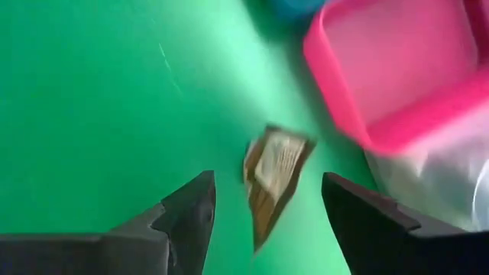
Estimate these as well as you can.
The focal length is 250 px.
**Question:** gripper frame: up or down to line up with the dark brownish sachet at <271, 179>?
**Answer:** Down.

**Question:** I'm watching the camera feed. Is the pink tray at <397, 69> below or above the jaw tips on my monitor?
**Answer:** Above.

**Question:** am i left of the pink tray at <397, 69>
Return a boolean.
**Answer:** True

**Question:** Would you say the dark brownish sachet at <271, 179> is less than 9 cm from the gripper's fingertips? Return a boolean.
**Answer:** True

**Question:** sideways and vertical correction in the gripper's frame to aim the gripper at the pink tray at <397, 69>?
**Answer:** Right: 0.140 m; up: 0.034 m.

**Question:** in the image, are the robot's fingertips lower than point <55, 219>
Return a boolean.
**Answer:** False.

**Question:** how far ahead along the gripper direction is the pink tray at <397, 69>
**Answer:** Around 0.162 m.

